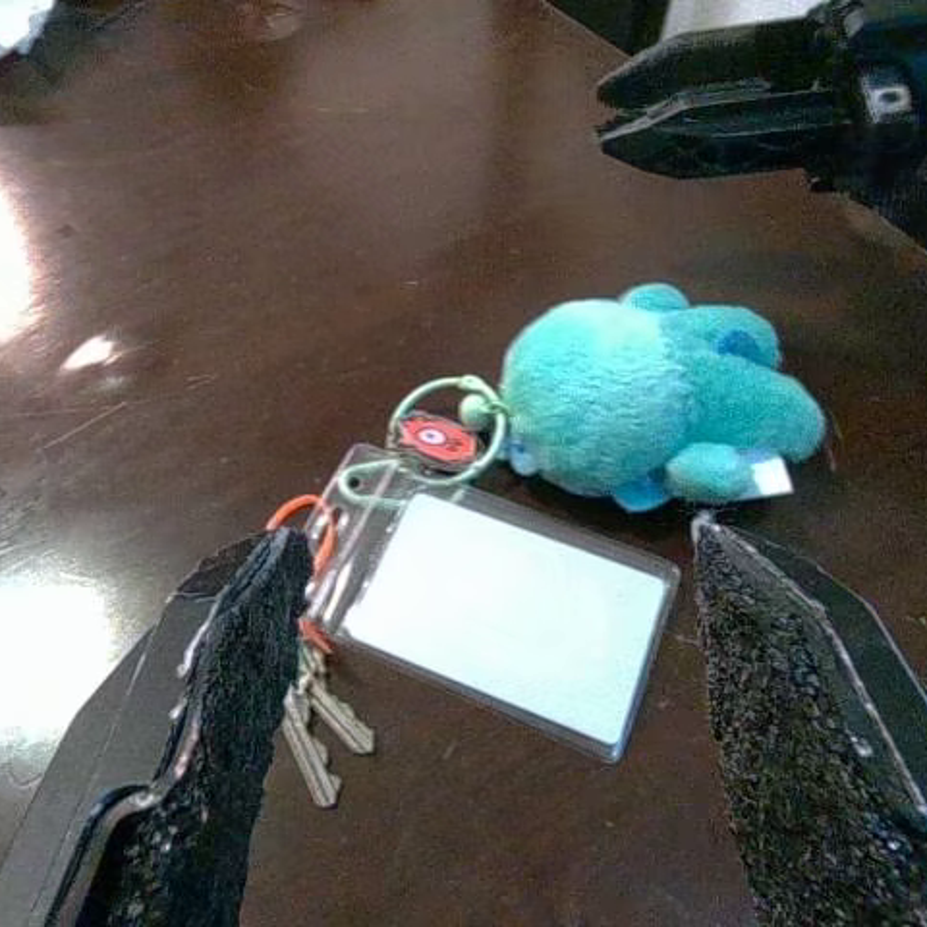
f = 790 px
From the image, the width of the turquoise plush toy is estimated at 3.4 in.
